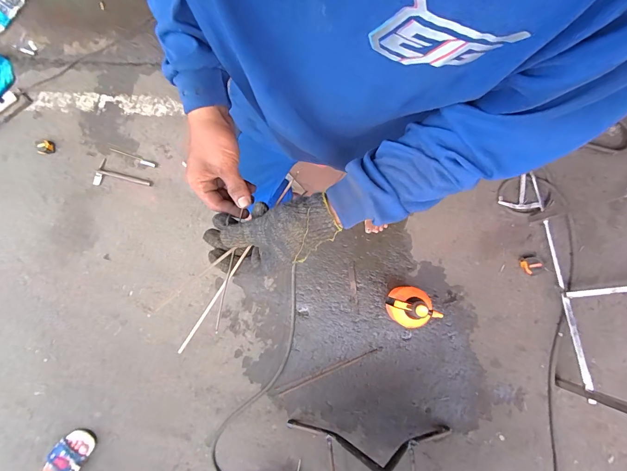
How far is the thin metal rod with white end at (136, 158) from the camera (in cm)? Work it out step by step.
Endpoints: (109, 149), (158, 167)
Physical size ≈ 22.7 cm
Size in the image = √((158 − 109)² + (167 − 149)²) = 52 px
Focal length ≈ 330 px
Depth = focal length × physical size / size in the image = 330 × 22.7 / 52 = 144.1 cm
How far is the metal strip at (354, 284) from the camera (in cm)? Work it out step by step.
Endpoints: (351, 262), (355, 312)
Physical size ≈ 20.2 cm
Size in the image = √((355 − 351)² + (312 − 262)²) = 50 px
Depth = focal length × physical size / size in the image = 330 × 20.2 / 50 = 133.3 cm
